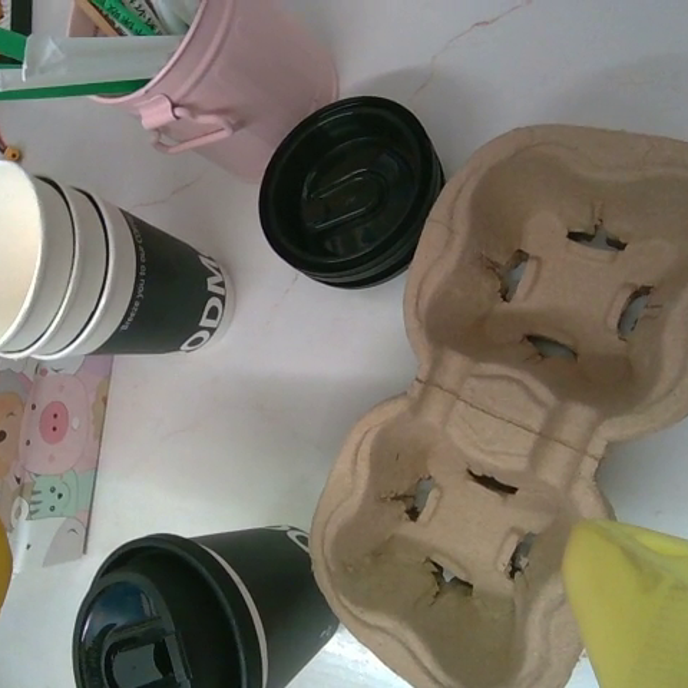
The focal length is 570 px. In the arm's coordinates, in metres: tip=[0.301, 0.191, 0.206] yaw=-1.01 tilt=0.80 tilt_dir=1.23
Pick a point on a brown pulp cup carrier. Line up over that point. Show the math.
Brown pulp cup carrier: pixel (574, 290)
Where the gripper would land: (486, 475)
Error right in the picture ≈ 0.031 m
Error up in the picture ≈ 0.074 m
Picture right, in the arm's axes = (cos(yaw), sin(yaw)) = (cos(-1.01), sin(-1.01)) = (0.532, -0.847)
Picture up, in the arm's axes = (-sin(yaw), cos(yaw)) = (0.847, 0.532)
Move = error right × picture right + error up × picture up = 0.031 × (0.532, -0.847) + 0.074 × (0.847, 0.532) = (0.079, 0.013) m
Target = tip + move = (0.301, 0.191) + (0.079, 0.013) = (0.380, 0.204) m
Distance to move = √(0.079² + 0.013²) = 0.080 m
Lined up already (within 0.02 m)? 0.080 ≥ 0.02, so no
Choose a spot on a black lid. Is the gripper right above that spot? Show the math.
Black lid: pixel (354, 179)
Where the gripper would land: (486, 475)
Error right in the picture ≈ -0.064 m
Error up in the picture ≈ 0.141 m
Picture right, in the arm's axes = (cos(yaw), sin(yaw)) = (cos(-1.01), sin(-1.01)) = (0.532, -0.847)
Picture up, in the arm's axes = (-sin(yaw), cos(yaw)) = (0.847, 0.532)
Move = error right × picture right + error up × picture up = -0.064 × (0.532, -0.847) + 0.141 × (0.847, 0.532) = (0.085, 0.129) m
Target = tip + move = (0.301, 0.191) + (0.085, 0.129) = (0.386, 0.320) m
Distance to move = √(0.085² + 0.129²) = 0.154 m
Lined up (within 0.02 m)? 0.154 ≥ 0.02, so no
